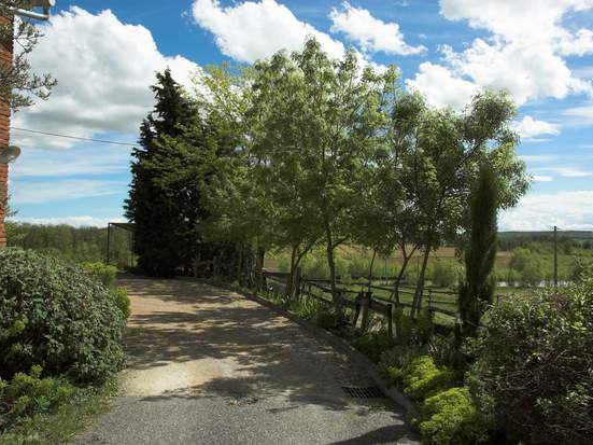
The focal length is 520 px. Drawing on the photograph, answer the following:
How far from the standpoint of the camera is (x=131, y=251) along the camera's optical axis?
27.6 m

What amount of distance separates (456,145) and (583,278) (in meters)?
5.23

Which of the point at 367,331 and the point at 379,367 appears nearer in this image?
the point at 379,367

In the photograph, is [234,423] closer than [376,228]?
Yes

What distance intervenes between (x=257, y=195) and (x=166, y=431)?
10.6 m

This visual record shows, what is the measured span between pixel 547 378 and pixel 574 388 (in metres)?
0.19

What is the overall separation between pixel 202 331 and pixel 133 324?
161 centimetres

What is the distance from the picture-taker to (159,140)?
24.6m

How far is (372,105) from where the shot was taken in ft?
36.1

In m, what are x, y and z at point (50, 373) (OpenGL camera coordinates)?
(-2.71, -1.66, -5.78)

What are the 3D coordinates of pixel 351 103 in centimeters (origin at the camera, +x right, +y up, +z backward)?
(120, 259, -1132)

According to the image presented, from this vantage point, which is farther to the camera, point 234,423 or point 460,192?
point 460,192

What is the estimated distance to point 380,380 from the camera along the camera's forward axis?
7312mm

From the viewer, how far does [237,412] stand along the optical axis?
582 centimetres

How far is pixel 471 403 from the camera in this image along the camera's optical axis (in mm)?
5003

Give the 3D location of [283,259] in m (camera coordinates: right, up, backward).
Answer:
(-0.62, -1.76, -25.00)

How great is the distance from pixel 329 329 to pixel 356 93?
5.14 meters

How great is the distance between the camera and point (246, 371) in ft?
25.8

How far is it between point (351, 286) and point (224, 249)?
613 centimetres

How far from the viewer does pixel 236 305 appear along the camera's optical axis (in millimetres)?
15833

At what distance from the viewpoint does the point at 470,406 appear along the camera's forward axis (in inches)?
195

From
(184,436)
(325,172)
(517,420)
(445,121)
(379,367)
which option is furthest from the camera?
(325,172)

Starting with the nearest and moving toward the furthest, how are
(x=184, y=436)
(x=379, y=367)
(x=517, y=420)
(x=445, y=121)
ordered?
(x=517, y=420) → (x=184, y=436) → (x=379, y=367) → (x=445, y=121)
